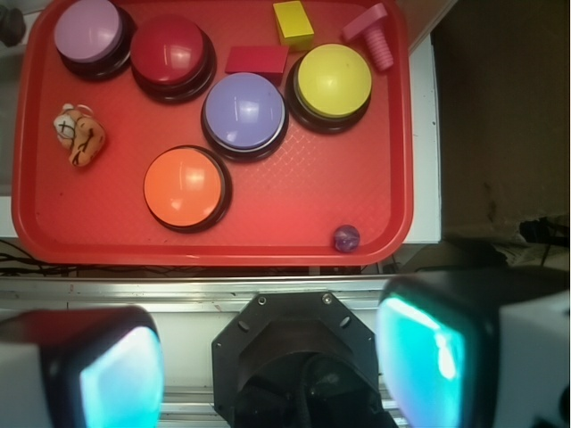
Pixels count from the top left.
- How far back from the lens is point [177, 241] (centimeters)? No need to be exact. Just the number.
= 29
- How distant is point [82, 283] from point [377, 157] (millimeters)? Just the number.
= 328
